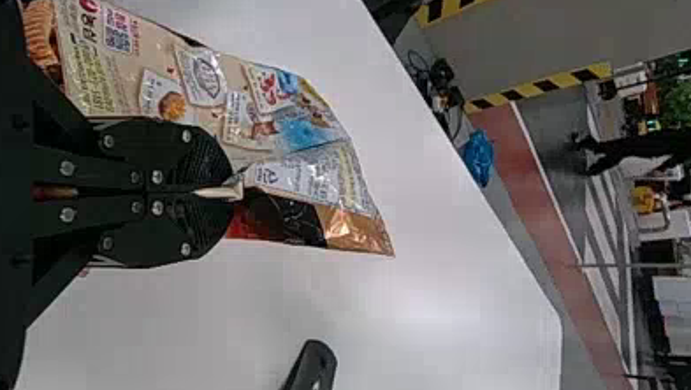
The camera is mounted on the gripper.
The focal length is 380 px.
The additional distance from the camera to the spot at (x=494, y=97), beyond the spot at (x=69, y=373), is 7 ft.
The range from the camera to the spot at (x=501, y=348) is 2 ft.
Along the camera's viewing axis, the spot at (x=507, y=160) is 10 ft out.
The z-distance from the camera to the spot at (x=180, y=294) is 1 ft.
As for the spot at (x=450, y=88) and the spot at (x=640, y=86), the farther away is the spot at (x=640, y=86).
